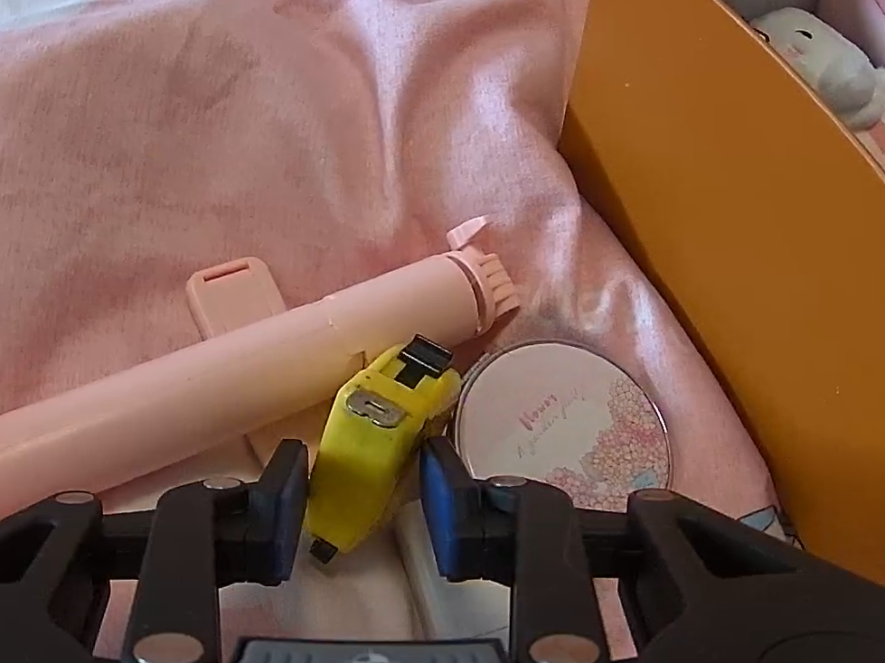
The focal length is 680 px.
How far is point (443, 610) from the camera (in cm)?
16.5
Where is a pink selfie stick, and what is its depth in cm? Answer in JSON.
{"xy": [184, 404], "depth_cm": 16.5}
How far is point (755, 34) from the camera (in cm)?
13.8
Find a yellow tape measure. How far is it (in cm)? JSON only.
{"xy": [374, 459], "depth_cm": 14.2}
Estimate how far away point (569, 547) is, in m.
0.08
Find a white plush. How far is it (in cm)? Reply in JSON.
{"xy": [817, 61], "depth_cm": 20.1}
